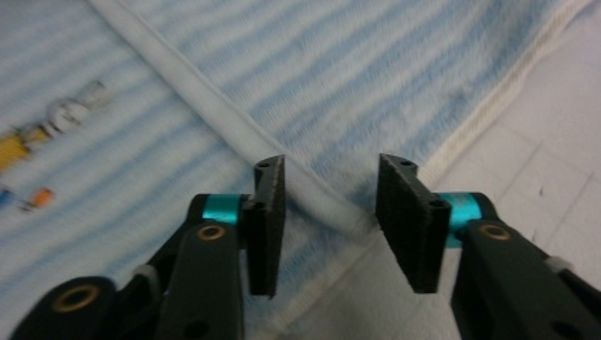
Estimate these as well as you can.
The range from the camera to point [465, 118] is 5.1 in.
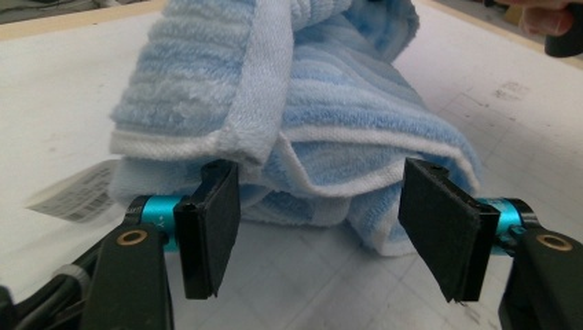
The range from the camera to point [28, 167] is 6.0 in.
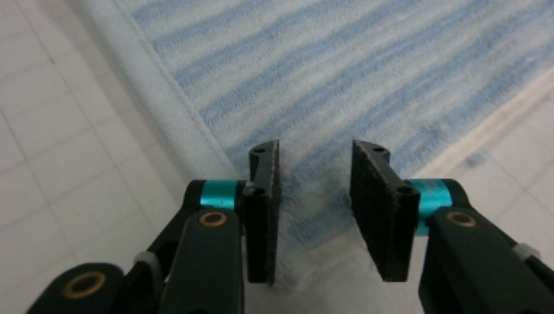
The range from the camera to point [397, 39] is 5.8 in.
